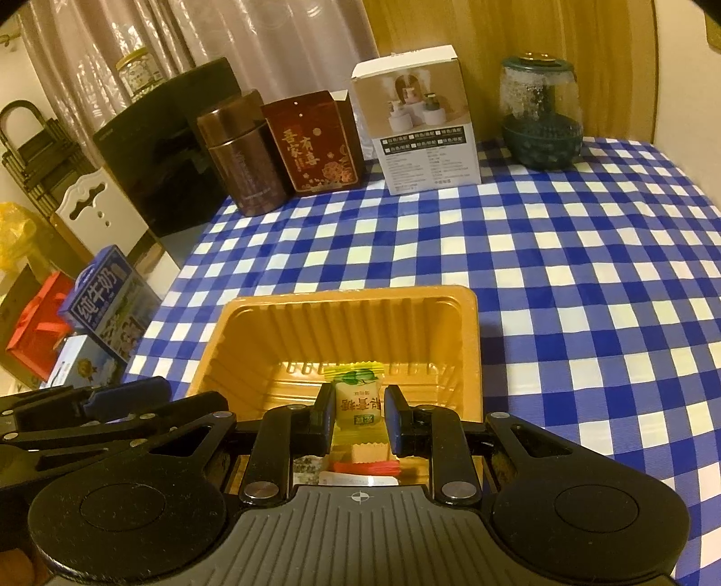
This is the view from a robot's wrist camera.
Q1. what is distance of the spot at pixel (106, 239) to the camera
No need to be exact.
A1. Maybe 1041 mm.

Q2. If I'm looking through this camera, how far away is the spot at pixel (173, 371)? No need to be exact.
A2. The depth is 348 mm.

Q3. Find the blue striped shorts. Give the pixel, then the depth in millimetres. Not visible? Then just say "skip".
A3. skip

